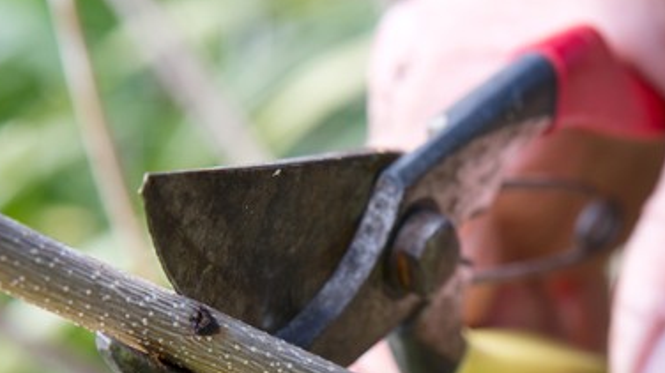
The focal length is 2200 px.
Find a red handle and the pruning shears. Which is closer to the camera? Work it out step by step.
Red handle: at (602, 89), depth ≈ 44.6 cm
Pruning shears: at (391, 239), depth ≈ 40.3 cm
Depths: 40.3 < 44.6
Answer: pruning shears
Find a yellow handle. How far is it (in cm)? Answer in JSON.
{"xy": [515, 372], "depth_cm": 46.2}
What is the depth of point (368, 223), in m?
0.396
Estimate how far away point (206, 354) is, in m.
0.319
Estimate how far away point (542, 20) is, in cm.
46.4
